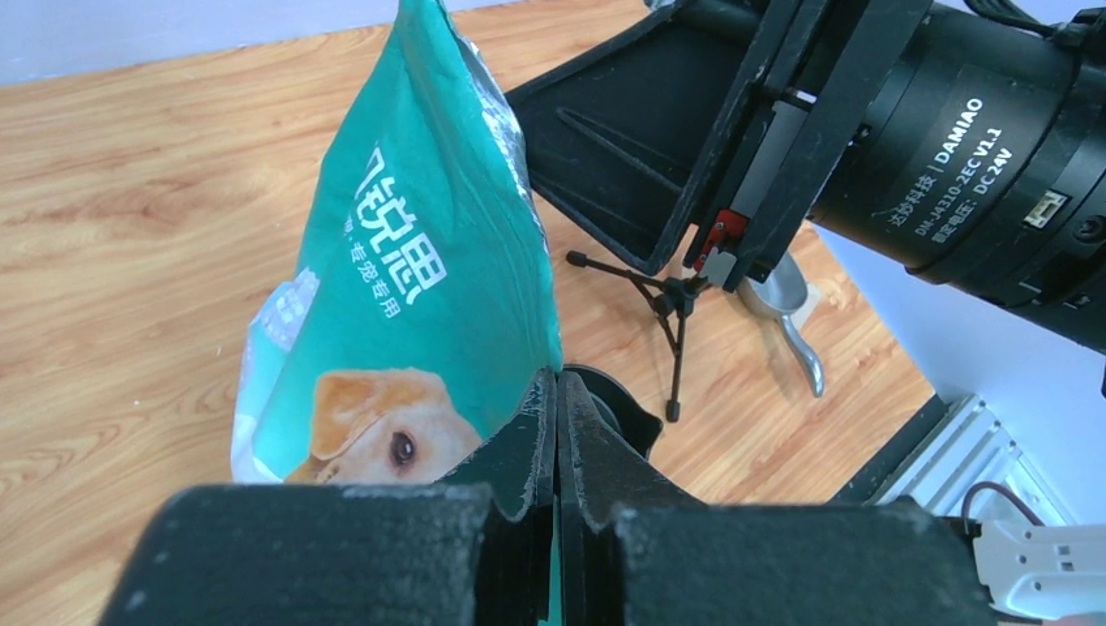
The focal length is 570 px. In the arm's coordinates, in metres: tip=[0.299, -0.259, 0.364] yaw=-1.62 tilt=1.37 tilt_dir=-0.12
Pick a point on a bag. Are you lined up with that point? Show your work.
Bag: pixel (401, 342)
Spot straight below the gripper: (422, 526)
Offset right in the image ≈ -0.040 m
Offset up in the image ≈ 0.023 m
Image right, in the arm's axes = (cos(yaw), sin(yaw)) = (cos(-1.62), sin(-1.62)) = (-0.049, -0.999)
Image up, in the arm's axes = (-sin(yaw), cos(yaw)) = (0.999, -0.049)
Move = offset right * image right + offset up * image up = -0.040 * (-0.049, -0.999) + 0.023 * (0.999, -0.049) = (0.025, 0.039) m
Target = tip + move = (0.299, -0.259) + (0.025, 0.039) = (0.324, -0.220) m
Length of the move = sqrt(0.025^2 + 0.039^2) = 0.046 m
Lined up (within 0.02 m)? 0.046 >= 0.02, so no
